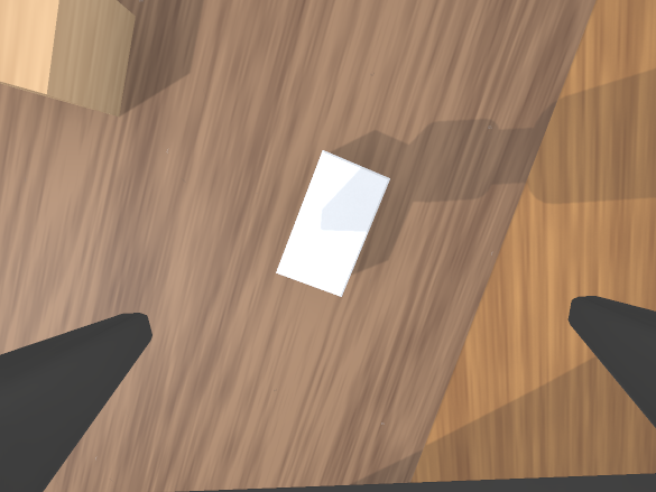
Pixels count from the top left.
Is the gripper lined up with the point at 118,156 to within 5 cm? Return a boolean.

False

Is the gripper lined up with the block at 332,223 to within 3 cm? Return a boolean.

True

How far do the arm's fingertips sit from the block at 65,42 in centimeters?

Looks like 14 cm.

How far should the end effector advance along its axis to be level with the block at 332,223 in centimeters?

That'd be 6 cm.

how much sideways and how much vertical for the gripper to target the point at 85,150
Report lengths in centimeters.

12 cm to the left and 4 cm up, then it's aligned.

